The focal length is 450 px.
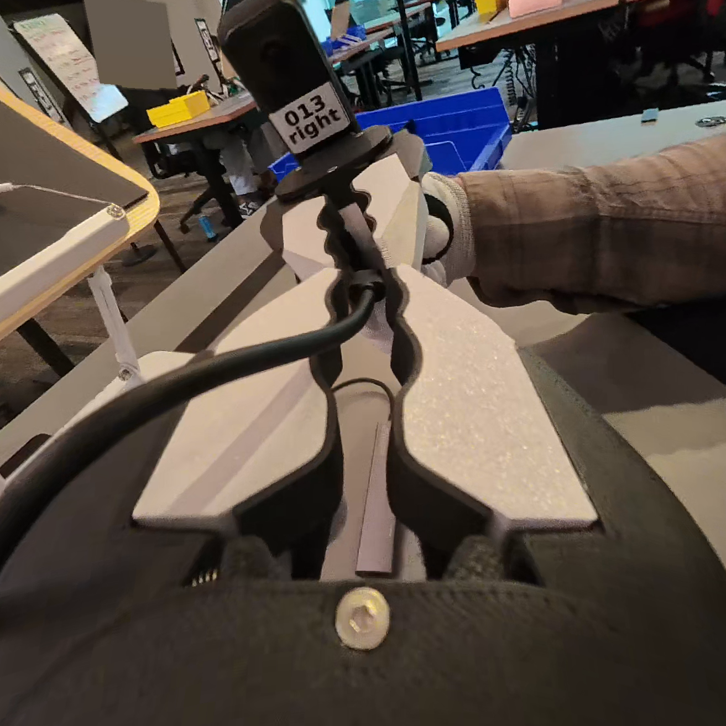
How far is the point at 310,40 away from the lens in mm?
203

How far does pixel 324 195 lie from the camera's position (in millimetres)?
209

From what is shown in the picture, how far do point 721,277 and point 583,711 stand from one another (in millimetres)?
342

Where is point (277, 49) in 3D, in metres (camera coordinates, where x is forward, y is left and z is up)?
(0.202, 0.042, 0.156)

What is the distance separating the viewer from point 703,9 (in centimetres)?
164.3

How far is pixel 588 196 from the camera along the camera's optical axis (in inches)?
10.96

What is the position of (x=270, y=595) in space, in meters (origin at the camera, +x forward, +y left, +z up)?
(0.055, 0.011, -0.026)

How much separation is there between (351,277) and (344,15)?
3.930 m

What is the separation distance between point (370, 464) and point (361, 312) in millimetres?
223

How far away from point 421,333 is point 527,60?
389.9 cm

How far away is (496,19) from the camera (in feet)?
5.176

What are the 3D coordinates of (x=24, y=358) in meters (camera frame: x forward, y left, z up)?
(2.354, 1.772, 0.053)

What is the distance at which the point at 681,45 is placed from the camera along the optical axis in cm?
181.4

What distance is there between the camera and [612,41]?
184.0 centimetres

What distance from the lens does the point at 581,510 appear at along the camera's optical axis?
67mm

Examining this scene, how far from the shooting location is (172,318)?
1.889 ft
